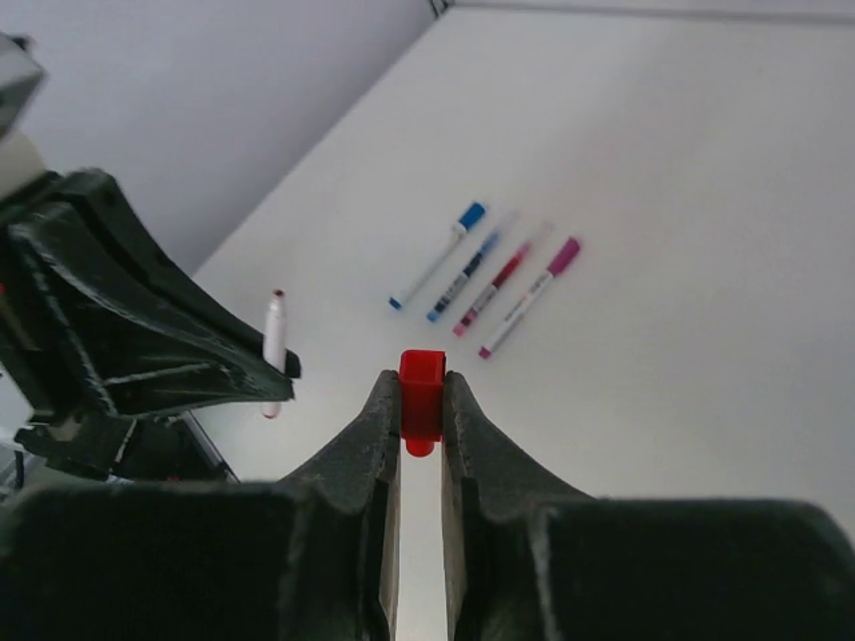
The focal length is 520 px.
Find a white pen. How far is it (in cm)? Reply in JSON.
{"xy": [473, 214], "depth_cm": 55.9}
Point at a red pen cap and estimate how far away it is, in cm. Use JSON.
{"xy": [571, 247], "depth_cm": 48.4}
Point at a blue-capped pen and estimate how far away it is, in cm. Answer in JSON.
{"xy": [490, 241], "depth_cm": 53.6}
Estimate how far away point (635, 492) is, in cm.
36.2
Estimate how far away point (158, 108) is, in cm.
69.3
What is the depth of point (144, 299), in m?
0.21
